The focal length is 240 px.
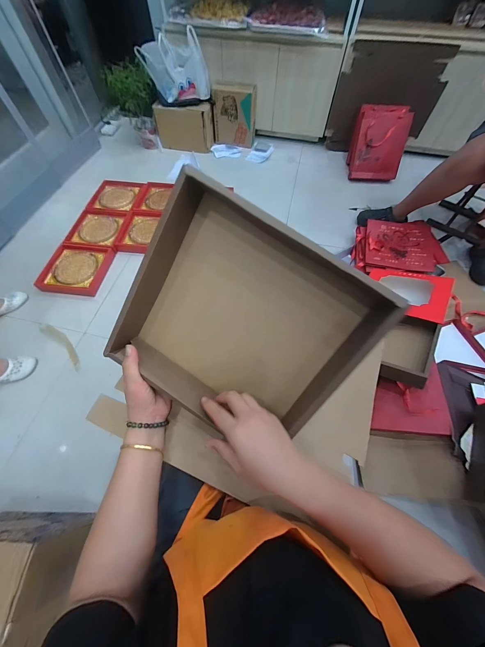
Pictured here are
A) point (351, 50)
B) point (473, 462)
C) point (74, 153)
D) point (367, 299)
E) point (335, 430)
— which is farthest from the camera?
point (74, 153)

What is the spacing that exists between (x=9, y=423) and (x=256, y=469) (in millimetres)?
1153

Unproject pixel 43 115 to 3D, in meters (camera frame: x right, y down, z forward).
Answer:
(-1.322, -1.382, 1.602)

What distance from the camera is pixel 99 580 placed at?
0.964ft

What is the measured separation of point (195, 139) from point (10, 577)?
229.7cm

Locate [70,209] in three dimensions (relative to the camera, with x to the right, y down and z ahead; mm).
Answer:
(-1132, -748, 1587)

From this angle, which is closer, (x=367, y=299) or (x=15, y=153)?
(x=367, y=299)

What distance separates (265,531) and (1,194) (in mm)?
2101

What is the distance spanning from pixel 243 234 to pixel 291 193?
1.54 metres

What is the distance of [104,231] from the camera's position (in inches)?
56.11

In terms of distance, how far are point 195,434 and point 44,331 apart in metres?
1.12

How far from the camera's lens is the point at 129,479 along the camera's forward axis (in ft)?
1.17

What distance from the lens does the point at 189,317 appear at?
0.42 meters

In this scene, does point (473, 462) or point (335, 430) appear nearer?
point (335, 430)

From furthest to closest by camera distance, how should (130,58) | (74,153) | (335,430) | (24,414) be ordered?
(74,153)
(130,58)
(24,414)
(335,430)

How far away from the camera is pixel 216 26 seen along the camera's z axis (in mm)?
1397

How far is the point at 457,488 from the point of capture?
0.71 metres

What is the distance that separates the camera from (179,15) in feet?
4.65

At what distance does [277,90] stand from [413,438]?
2.19m

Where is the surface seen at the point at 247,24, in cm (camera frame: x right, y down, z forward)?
(3.0, -172.6, 139.0)

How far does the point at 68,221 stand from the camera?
1.55 meters

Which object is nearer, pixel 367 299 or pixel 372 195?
pixel 367 299

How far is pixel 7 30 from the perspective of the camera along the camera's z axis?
1.31m
